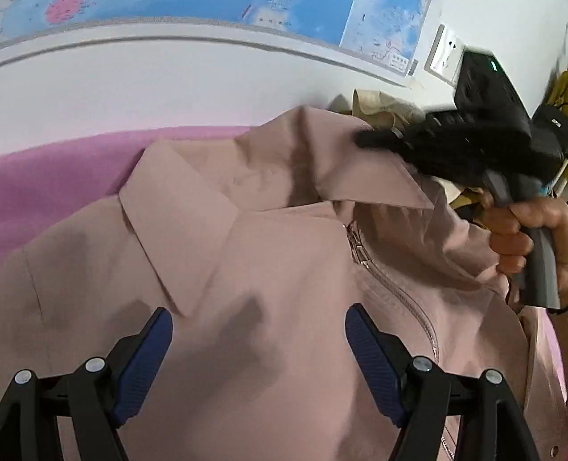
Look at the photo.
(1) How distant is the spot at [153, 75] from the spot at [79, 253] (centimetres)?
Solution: approx. 15.9 centimetres
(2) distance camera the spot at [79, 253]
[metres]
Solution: approx. 0.127 metres
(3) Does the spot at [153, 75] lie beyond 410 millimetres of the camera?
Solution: no
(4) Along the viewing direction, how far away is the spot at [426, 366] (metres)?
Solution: approx. 0.069 metres
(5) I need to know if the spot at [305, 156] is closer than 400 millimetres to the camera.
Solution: yes
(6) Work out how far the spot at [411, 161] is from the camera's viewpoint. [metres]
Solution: approx. 0.216 metres
